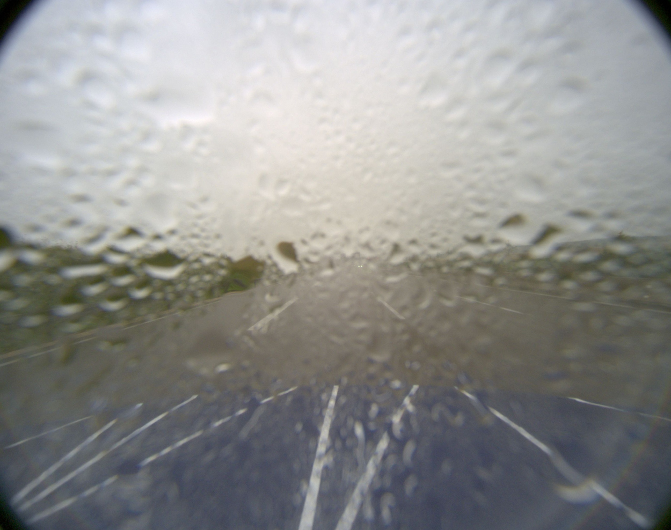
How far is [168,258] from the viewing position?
19.3m

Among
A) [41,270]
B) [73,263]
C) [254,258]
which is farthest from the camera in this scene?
[254,258]

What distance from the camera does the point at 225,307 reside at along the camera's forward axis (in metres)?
10.2

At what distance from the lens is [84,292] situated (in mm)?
10570

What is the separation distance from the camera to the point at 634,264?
8.47m

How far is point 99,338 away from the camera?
6132 mm

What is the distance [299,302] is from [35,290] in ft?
33.2

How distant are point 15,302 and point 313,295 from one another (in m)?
10.4

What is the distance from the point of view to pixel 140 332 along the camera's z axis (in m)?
6.57

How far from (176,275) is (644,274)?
2410 centimetres

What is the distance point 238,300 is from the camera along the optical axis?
12164 mm

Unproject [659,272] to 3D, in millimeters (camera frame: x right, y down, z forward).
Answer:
(10700, 155, 7812)

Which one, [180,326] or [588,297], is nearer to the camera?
[180,326]

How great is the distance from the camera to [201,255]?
80.3ft

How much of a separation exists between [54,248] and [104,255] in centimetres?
204

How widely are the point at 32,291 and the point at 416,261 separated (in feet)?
116

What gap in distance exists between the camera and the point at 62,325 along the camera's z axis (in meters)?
5.82

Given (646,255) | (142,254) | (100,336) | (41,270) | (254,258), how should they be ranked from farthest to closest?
(254,258) > (142,254) > (41,270) > (646,255) > (100,336)

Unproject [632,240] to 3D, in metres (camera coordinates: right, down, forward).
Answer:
(37.44, -3.43, 29.86)

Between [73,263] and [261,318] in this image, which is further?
[73,263]

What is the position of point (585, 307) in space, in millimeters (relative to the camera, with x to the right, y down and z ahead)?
(8457, 1350, 8008)

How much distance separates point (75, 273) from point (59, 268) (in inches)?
22.0

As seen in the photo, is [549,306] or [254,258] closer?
[549,306]
